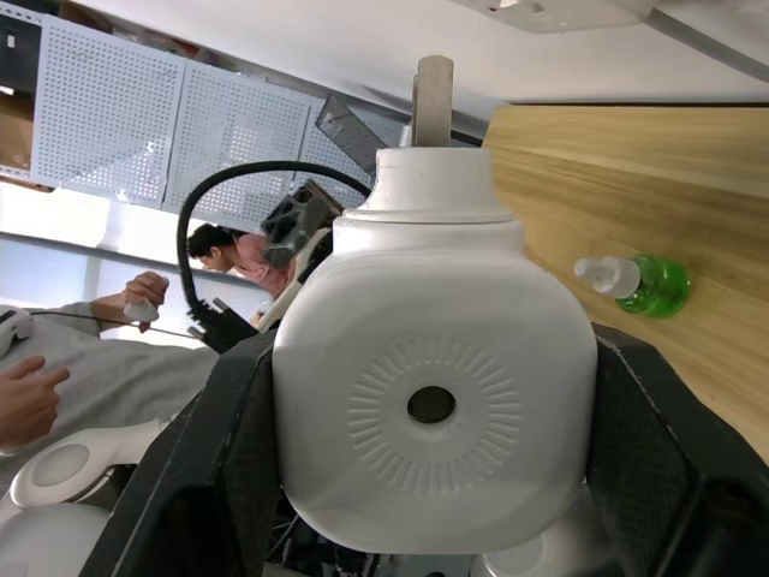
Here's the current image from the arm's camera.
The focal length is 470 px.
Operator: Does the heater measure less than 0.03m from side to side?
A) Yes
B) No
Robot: B) No
